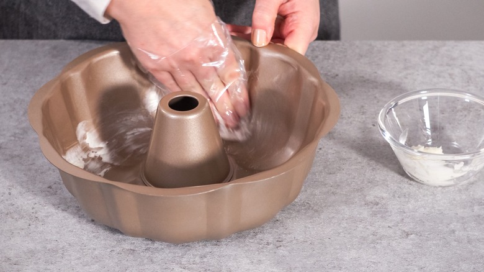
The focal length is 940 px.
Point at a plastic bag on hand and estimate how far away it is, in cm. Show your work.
Pixel: (208, 77)
Opposite edges: (131, 48), (249, 117)
Size in pixels = sqrt((249 - 131)**2 + (117 - 48)**2) = 137 px
Physical size ~ 11.9 cm
Depth = focal length * physical size / size in pixels = 940 * 11.9 / 137 = 81.6 cm
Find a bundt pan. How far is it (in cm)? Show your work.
Pixel: (128, 126)
Opposite edges: (41, 143), (316, 143)
Size in pixels = 316 - 41 = 275 px
Physical size ~ 22.9 cm
Depth = focal length * physical size / size in pixels = 940 * 22.9 / 275 = 78.3 cm
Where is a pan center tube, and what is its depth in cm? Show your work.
Pixel: (185, 145)
Opposite edges: (182, 91), (187, 185)
Size in pixels = sqrt((187 - 182)**2 + (185 - 91)**2) = 94 px
Physical size ~ 7.4 cm
Depth = focal length * physical size / size in pixels = 940 * 7.4 / 94 = 74.0 cm
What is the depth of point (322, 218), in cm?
74.9
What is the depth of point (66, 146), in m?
0.782
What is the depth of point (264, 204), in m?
0.690
